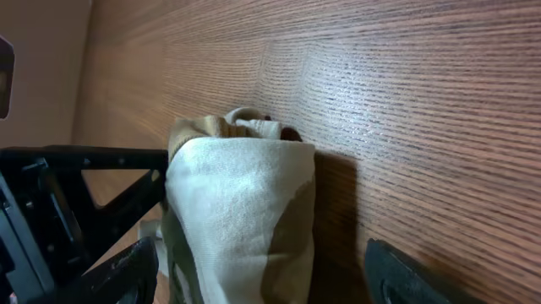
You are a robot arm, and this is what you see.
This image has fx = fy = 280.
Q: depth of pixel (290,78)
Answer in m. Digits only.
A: 0.157
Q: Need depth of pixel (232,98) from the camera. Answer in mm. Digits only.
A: 193
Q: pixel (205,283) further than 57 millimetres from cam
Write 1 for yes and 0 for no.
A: 1
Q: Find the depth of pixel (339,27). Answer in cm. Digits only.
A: 13.6
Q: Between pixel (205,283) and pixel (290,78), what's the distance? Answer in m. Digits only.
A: 0.113
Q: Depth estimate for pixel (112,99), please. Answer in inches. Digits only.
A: 16.1
